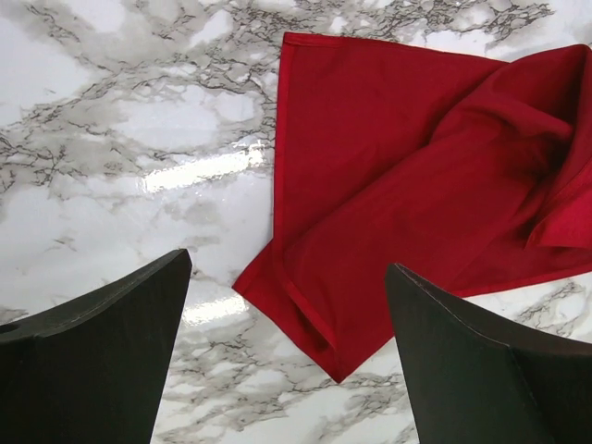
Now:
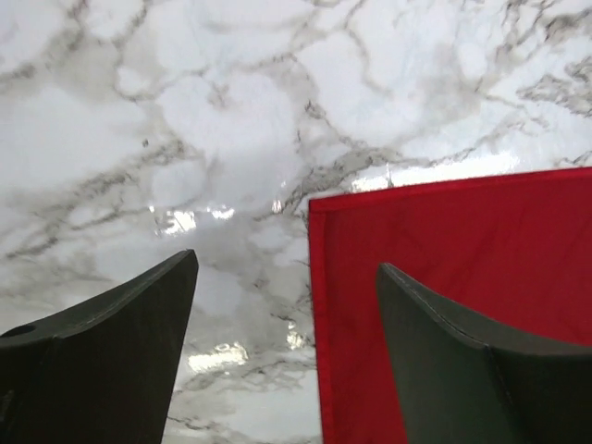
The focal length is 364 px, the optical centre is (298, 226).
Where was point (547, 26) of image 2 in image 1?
out of view
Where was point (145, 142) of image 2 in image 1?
out of view
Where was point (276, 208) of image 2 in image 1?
out of view
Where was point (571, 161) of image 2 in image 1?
out of view
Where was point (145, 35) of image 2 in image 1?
out of view
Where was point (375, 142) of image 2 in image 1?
out of view
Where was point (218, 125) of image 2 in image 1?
out of view
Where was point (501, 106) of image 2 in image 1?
out of view
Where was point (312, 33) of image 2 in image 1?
out of view
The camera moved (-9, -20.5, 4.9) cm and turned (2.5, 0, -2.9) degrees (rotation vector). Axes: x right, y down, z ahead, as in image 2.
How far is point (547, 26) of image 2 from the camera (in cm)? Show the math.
Match in image 1: out of view, so can't triangulate
Depth ≈ 25.3 cm
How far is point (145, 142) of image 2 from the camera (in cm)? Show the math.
Match in image 1: out of view, so can't triangulate
Depth ≈ 22.4 cm
